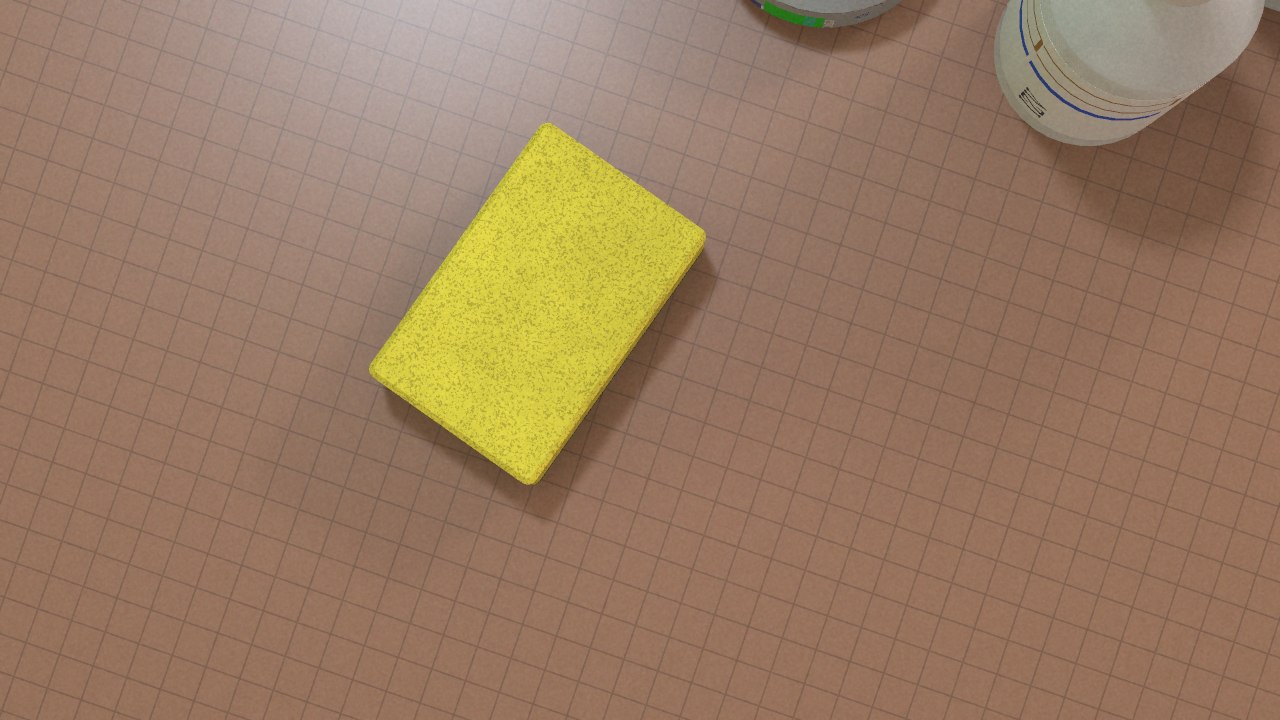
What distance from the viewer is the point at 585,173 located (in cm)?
83.4

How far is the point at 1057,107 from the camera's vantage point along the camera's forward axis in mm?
824

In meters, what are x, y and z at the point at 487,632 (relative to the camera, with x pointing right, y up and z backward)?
(-0.054, -0.096, -0.865)

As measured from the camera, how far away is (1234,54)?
2.467ft

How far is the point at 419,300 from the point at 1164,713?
0.30 metres

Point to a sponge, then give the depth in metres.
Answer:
(538,304), 0.831 metres

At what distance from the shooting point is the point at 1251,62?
875 millimetres

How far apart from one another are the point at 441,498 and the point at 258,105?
0.15m

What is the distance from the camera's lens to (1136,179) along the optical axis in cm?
87.3

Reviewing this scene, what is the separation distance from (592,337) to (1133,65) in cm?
20.4

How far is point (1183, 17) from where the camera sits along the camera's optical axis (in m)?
0.73

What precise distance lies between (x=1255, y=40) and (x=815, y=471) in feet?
0.72

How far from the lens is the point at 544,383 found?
0.83 meters

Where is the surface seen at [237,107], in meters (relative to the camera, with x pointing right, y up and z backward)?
(-0.143, 0.090, -0.875)

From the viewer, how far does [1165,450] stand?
86.8cm
